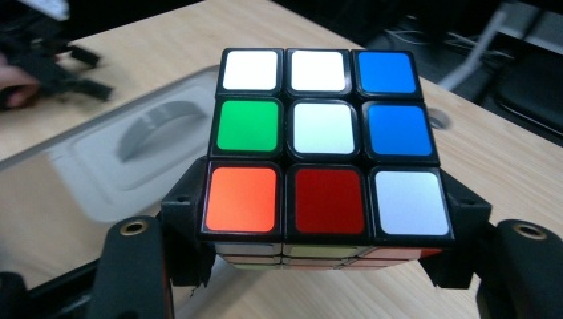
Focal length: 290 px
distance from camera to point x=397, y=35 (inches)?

77.4 inches

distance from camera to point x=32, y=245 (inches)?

11.1 inches

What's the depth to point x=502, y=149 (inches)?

16.0 inches

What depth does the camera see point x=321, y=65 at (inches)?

3.5 inches

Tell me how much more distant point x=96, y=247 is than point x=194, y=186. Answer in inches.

8.1 inches

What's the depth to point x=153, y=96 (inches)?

17.0 inches

